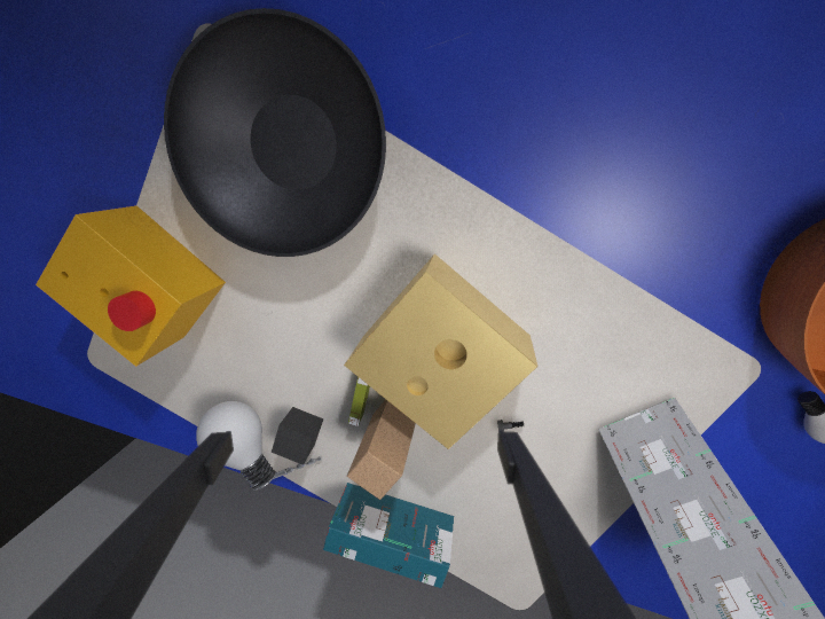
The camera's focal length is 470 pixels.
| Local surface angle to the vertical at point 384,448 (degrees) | 0 degrees |
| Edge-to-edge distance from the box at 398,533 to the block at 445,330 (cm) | 12 cm |
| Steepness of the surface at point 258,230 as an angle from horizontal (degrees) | 44 degrees |
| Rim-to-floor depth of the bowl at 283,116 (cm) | 4 cm |
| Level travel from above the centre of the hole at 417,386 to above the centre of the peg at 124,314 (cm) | 23 cm |
